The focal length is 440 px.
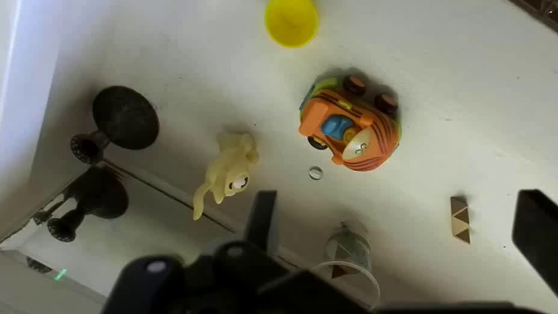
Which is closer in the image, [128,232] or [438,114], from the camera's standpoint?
[438,114]

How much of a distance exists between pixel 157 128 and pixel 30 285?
264mm

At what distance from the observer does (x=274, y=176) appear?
0.62 meters

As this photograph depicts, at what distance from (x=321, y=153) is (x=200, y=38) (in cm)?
20.9

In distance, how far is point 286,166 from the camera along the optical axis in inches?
23.71

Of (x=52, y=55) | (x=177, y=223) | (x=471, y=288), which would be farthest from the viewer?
(x=177, y=223)

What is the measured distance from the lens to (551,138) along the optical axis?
48.3 cm

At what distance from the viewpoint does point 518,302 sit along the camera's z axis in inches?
24.34

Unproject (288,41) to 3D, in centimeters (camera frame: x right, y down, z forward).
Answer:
(1.1, -12.8, 48.9)

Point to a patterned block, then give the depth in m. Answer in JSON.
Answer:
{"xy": [460, 219], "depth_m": 0.551}

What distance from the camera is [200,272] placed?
116mm

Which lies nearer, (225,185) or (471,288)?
(225,185)

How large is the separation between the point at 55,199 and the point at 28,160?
0.408 feet

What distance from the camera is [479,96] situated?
1.572 ft

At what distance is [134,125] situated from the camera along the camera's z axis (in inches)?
25.45

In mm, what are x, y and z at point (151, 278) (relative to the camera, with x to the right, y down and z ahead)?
(-29, 28, 105)

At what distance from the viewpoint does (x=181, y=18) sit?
0.55 m

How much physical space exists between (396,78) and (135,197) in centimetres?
45.8

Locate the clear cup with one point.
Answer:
[353,250]
